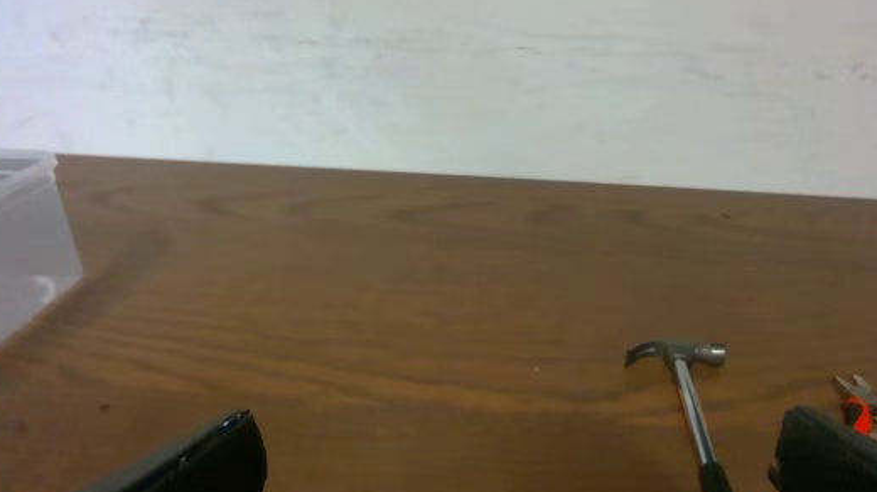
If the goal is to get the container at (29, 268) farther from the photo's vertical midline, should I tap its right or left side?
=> right
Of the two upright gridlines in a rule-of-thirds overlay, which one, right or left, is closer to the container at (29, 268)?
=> left
